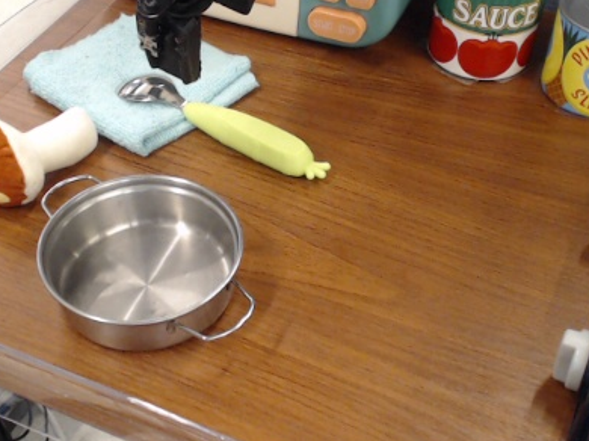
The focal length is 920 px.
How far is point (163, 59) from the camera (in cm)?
46.4
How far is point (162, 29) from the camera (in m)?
0.427
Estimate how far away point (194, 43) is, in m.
0.438
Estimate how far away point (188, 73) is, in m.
0.455
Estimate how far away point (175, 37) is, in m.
0.429
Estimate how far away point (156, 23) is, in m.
0.417
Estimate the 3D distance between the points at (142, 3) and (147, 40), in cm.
2.0
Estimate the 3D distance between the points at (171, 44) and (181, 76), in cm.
2.6
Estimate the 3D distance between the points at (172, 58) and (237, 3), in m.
0.059
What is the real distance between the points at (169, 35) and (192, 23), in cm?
1.2
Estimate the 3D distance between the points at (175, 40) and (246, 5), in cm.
7.6
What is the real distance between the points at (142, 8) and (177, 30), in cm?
2.2
